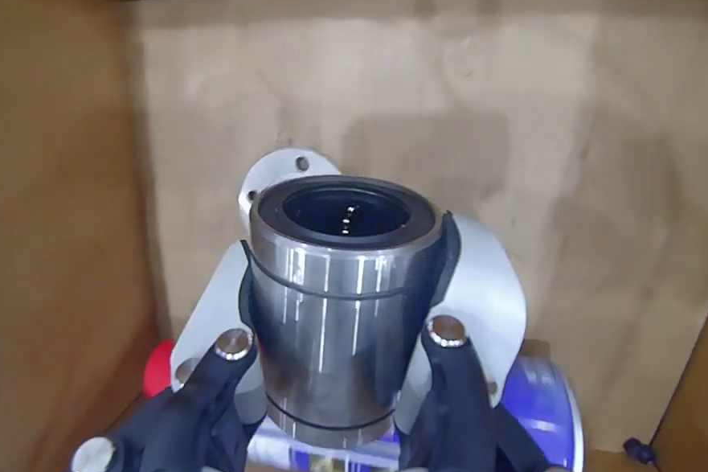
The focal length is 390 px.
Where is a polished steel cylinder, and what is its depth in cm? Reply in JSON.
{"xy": [347, 253], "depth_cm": 8.4}
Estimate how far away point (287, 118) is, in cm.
17.8
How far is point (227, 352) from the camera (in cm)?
8.8
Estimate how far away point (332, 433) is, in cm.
10.8
